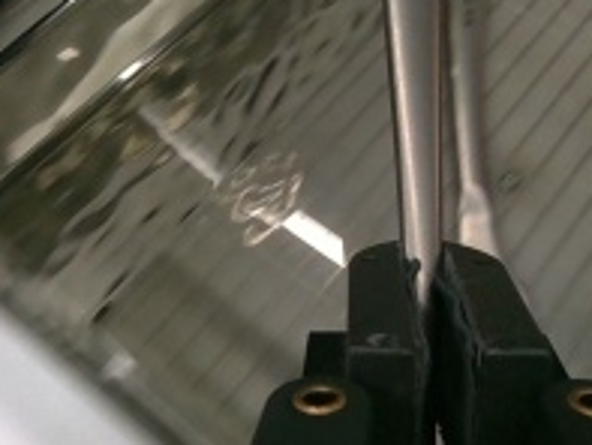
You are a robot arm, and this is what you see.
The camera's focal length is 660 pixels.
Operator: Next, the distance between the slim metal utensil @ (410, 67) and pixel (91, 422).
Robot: 15 cm
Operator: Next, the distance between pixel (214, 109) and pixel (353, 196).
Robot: 6 cm
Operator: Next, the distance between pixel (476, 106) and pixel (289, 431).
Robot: 18 cm
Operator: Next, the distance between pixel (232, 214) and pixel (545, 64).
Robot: 13 cm
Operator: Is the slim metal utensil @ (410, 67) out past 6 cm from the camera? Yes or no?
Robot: yes
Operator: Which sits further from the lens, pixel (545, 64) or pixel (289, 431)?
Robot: pixel (545, 64)
